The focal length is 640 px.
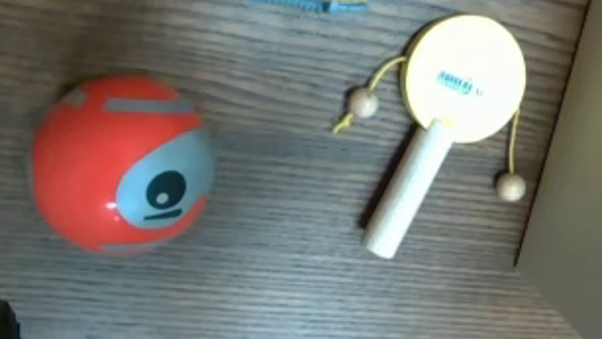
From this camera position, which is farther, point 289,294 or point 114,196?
point 289,294

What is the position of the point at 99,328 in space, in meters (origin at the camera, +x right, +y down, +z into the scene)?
(-0.081, 0.063, 0.267)

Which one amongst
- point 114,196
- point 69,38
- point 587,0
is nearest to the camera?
point 114,196

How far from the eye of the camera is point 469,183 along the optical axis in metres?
0.27

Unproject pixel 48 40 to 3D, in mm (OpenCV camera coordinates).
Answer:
(-90, -46, 228)

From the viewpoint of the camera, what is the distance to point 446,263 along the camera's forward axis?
0.28 m

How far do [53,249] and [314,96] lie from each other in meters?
0.12

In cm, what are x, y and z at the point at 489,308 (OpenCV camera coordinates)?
(8.5, 6.2, 28.9)

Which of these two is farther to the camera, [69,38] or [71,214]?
[69,38]

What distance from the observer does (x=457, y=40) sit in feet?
0.78

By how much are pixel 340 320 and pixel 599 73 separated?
0.15 m

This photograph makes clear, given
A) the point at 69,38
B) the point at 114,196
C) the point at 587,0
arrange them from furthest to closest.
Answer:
the point at 587,0, the point at 69,38, the point at 114,196

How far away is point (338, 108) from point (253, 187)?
4.6cm

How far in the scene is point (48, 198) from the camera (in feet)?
0.64

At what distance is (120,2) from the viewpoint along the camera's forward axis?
22.7 cm

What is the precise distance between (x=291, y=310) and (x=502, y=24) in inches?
5.80

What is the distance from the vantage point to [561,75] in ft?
0.85

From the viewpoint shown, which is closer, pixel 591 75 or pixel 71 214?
pixel 71 214

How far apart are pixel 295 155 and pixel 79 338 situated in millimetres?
114

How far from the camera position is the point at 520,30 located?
24.9 centimetres

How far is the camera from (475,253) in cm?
27.9

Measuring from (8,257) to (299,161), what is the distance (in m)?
0.12

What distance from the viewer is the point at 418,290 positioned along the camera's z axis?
0.28 meters
